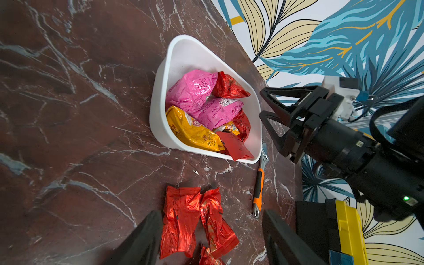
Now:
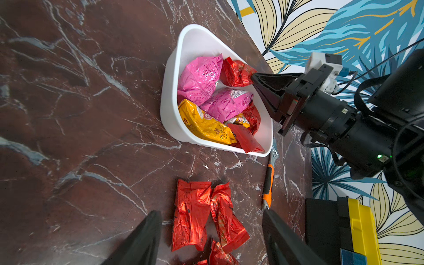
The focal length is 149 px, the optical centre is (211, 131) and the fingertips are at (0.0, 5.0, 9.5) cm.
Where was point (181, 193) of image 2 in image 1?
[170, 199]
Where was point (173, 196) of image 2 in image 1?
[162, 203]
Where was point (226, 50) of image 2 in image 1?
[217, 61]
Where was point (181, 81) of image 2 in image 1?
[176, 91]
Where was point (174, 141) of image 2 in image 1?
[163, 147]
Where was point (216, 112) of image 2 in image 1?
[206, 119]
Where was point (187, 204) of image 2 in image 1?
[176, 210]
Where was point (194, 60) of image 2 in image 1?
[189, 72]
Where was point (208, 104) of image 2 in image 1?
[198, 112]
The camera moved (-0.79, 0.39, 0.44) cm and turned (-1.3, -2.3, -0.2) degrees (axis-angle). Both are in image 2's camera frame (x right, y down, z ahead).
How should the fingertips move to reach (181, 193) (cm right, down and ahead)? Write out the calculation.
Same point in image 1: (170, 199)
Lens distortion: small
With the camera's turn undone = (170, 199) rotated by (1.3, 2.3, 0.2) degrees = (177, 194)
Shift in x = 177 - 181 = -4 px, too small to triangulate
Depth: about 21.0 cm
Right of the camera: about -4.2 cm
Down from the camera: about 8.1 cm
Offset = (right, down, depth) - fingertips = (-4.2, 8.1, 21.0) - (0.0, 5.0, 9.5) = (-4.2, 3.1, 11.5) cm
Would the fingertips close on that exact spot? no
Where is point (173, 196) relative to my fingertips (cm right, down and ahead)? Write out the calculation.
Same point in image 1: (162, 203)
Lens distortion: small
With the camera's turn undone = (162, 203) rotated by (1.3, 2.3, 0.2) degrees = (169, 198)
Shift in x = 169 - 173 = -4 px, too small to triangulate
Depth: about 22.1 cm
Right of the camera: about -5.6 cm
Down from the camera: about 9.0 cm
Offset = (right, down, depth) - fingertips = (-5.6, 9.0, 22.1) - (0.0, 5.0, 9.5) = (-5.6, 4.0, 12.6) cm
Would the fingertips close on that exact spot? no
